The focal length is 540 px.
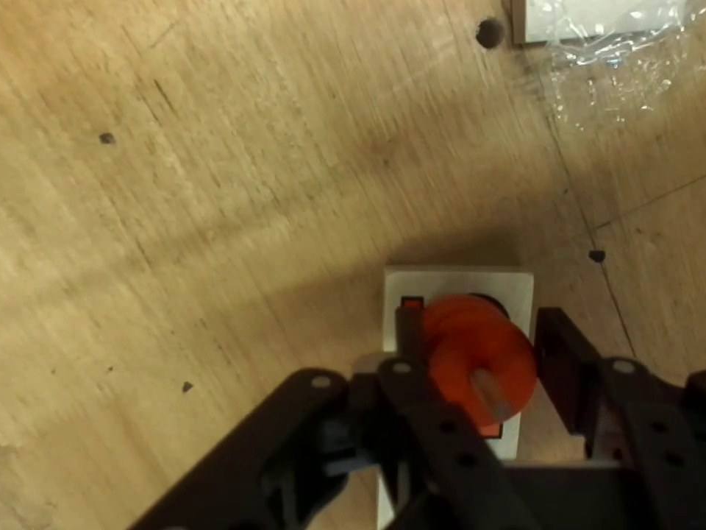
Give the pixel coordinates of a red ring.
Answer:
(462, 361)

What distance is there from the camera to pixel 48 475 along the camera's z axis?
21.3cm

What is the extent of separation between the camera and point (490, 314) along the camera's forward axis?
171 millimetres

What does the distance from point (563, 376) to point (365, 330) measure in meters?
0.08

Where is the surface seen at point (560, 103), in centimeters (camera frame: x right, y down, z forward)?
(7.3, -5.7, 18.6)

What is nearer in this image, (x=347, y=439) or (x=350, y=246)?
(x=347, y=439)

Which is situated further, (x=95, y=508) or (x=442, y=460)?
(x=95, y=508)

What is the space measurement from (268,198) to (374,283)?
49mm

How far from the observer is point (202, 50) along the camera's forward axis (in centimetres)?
18.0

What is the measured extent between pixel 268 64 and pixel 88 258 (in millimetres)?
92

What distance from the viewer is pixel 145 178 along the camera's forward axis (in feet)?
0.62

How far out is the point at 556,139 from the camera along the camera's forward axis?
0.19 metres

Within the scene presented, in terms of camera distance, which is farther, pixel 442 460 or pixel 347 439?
pixel 347 439

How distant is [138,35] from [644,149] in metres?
0.18

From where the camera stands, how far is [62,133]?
0.18m

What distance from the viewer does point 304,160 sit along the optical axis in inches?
7.43

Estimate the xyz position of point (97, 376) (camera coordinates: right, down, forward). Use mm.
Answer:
(-94, 41, 205)

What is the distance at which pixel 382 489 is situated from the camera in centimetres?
21.5
